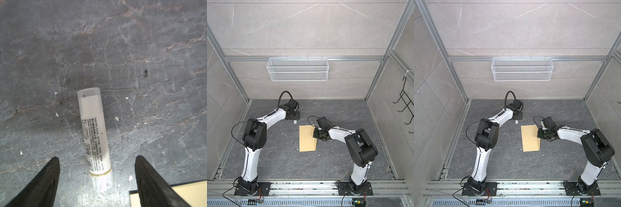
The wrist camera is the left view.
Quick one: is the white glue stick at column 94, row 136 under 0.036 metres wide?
yes
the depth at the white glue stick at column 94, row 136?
Its depth is about 4.6 inches.
